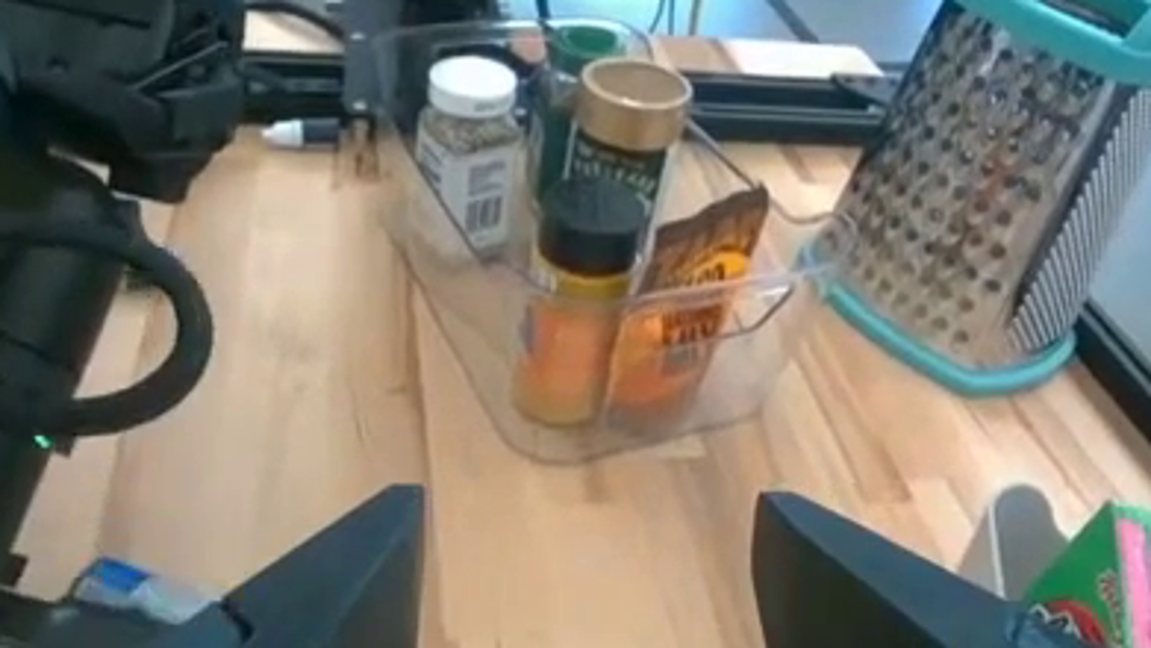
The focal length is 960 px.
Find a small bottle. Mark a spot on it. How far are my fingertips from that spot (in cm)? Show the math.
Where the fingertips would meet: pixel (613, 522), depth ≈ 10.9 cm
Small bottle: pixel (596, 216), depth ≈ 39.8 cm
Forward = object depth − fingertip depth = 39.8 − 10.9 = 28.9 cm
Right of the fingertips ≈ 2.1 cm
Down from the fingertips ≈ -7.8 cm
Distance = √(forward² + right² + down²) = √(28.9² + 2.1² + (-7.8)²) = 30.0 cm
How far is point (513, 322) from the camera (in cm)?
41.3
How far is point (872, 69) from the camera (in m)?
0.81
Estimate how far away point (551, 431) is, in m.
0.45
